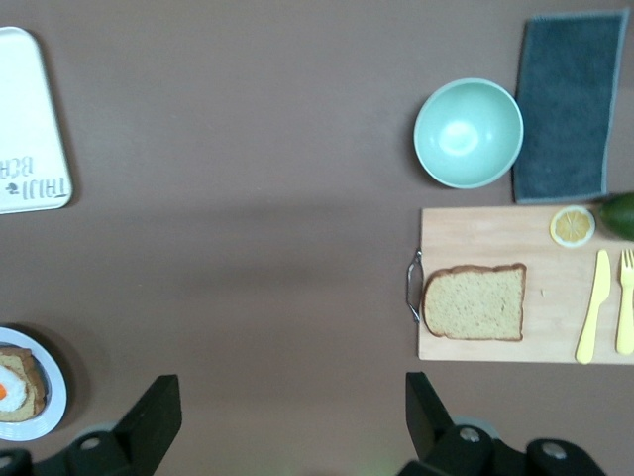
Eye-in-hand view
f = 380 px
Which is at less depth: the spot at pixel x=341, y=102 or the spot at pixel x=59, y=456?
The spot at pixel x=59, y=456 is closest.
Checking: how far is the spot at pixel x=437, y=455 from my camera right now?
About 96 millimetres.
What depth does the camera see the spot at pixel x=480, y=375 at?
Looks like 599 millimetres.
